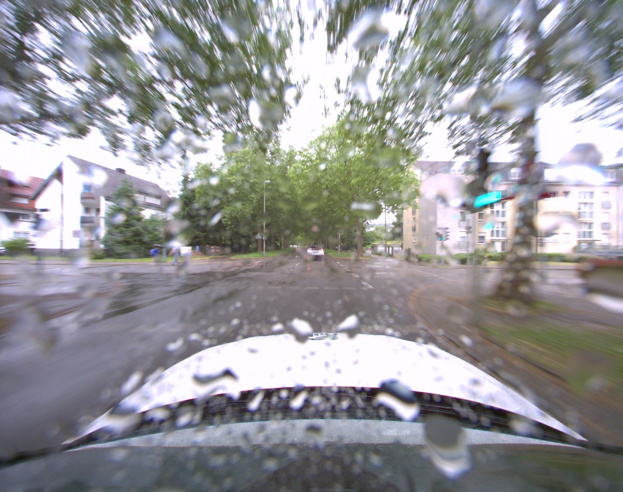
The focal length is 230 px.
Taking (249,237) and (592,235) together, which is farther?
(249,237)

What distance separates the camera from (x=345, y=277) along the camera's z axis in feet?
36.7

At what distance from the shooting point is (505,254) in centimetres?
2600

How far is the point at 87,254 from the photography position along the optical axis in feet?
78.3

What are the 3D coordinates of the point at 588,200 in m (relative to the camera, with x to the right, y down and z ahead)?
(35.44, -5.66, 30.27)

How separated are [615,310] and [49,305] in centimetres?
1375

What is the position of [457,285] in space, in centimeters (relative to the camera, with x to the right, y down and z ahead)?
(588, 167, 966)

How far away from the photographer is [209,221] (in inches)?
1637

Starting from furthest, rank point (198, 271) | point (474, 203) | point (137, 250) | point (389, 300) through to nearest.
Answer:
point (137, 250)
point (198, 271)
point (389, 300)
point (474, 203)

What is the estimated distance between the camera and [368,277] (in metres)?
11.4

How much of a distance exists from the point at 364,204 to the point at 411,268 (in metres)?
13.4

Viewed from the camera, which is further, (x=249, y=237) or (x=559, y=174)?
(x=249, y=237)

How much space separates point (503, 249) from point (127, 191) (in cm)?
4771

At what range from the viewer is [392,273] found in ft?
45.0

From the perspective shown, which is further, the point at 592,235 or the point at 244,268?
the point at 592,235

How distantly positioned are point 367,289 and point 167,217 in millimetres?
39774

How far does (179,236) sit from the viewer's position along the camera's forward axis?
34.0 m

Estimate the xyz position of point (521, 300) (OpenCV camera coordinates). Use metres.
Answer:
(4.88, 1.31, 5.52)

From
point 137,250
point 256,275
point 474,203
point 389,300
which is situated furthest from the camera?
point 137,250

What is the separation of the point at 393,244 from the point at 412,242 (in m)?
19.9

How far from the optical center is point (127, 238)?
26483mm

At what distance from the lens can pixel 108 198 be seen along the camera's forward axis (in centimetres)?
2807

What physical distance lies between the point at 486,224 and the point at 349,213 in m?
31.3
